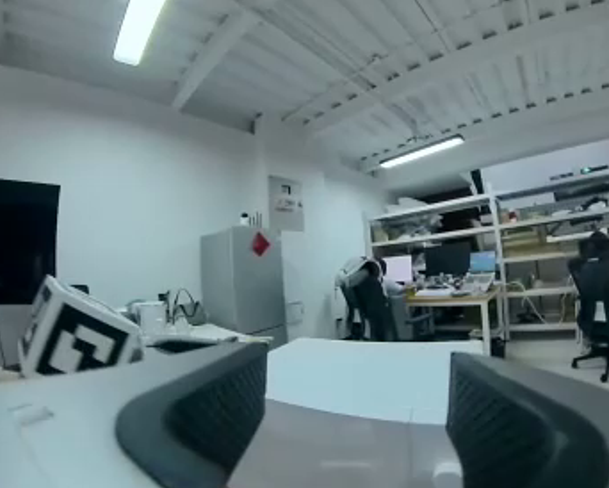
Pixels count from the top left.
What depth would a depth sensor at the camera report for pixel (214, 373) (centimetres)? Tell me briefly.

It's about 7.4cm away.

For this image, determine the depth of pixel (152, 371). Measure in centimetres. Tell me briefly.

It's 6.7cm away.

From the camera, how far is pixel (467, 430) (centimetres)? Tell me briefly.

Pixel (467, 430) sits about 7.0cm away.

Please tell me the depth of pixel (469, 446) as seen from the camera. Measure in centimetres. Tell me briefly.

Pixel (469, 446) sits about 6.8cm away.

If I drew a straight line from pixel (244, 419) to pixel (469, 446), how long would it be (centimetres)? Tell me briefly.

Approximately 7.4cm.

From this vantage point, how far off is pixel (244, 419) (centimetres)? Tell me briefly.

It's about 8.5cm away.

depth of pixel (241, 439)
Measure in centimetres. Tell me briefly.

Close to 8.3cm.

Pixel (234, 405) — depth (centimetres)? Tell me briefly.

Pixel (234, 405) sits about 8.0cm away.

